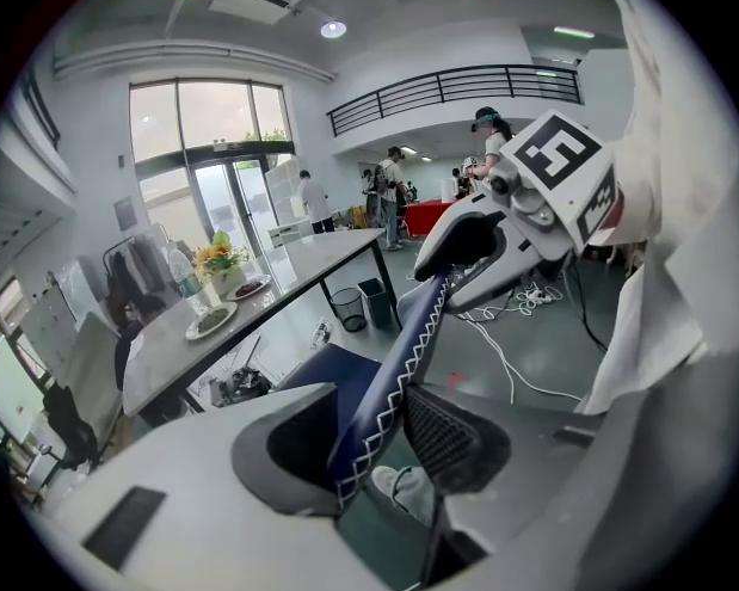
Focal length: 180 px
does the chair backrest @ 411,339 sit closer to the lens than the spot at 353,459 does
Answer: No.
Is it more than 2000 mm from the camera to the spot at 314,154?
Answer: Yes.
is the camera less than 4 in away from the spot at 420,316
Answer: No.
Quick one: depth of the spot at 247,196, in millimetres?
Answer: 3063
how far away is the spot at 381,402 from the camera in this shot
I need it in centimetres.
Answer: 9.2
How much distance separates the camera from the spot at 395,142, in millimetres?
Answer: 4008
